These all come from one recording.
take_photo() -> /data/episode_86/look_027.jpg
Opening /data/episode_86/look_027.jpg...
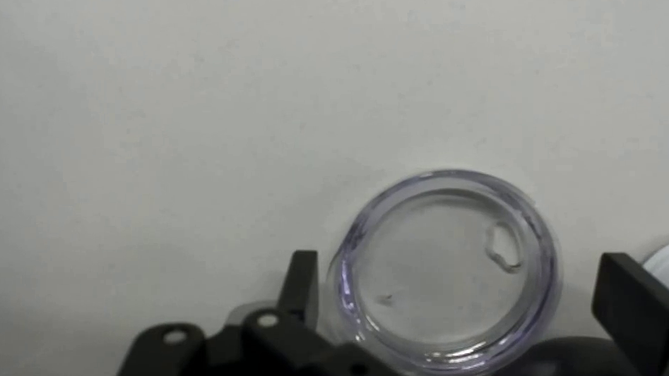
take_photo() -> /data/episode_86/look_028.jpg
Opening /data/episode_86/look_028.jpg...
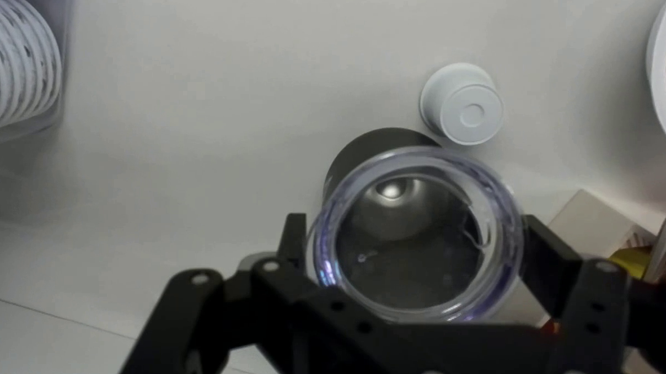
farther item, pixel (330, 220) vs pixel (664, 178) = pixel (664, 178)
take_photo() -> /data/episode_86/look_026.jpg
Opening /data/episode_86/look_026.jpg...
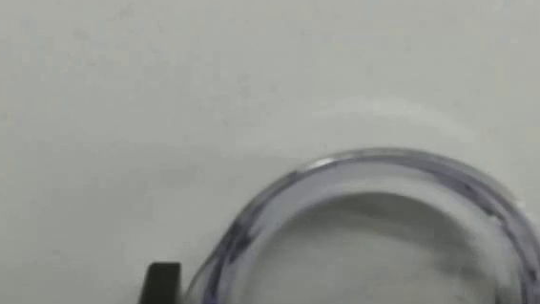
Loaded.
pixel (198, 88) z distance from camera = 16.7 centimeters
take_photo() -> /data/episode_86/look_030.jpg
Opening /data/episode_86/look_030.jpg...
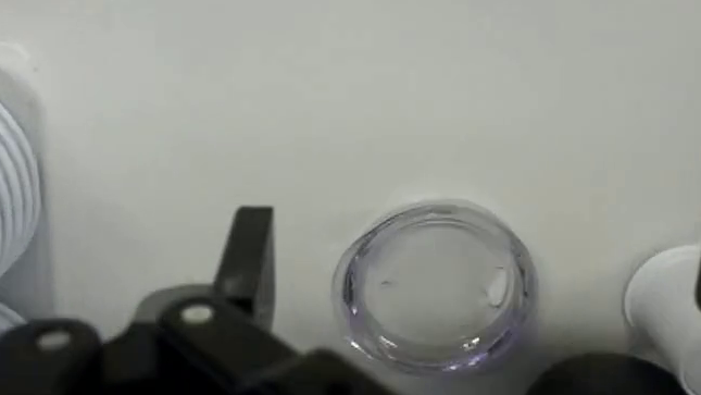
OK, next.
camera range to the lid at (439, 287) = 33.5 centimeters
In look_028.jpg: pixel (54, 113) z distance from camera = 29.4 centimeters
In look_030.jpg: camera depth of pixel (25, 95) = 30.8 centimeters
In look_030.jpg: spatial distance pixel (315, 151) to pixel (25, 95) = 11.5 centimeters
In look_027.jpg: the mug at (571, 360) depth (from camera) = 17.9 centimeters
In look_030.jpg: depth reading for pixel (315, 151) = 31.4 centimeters
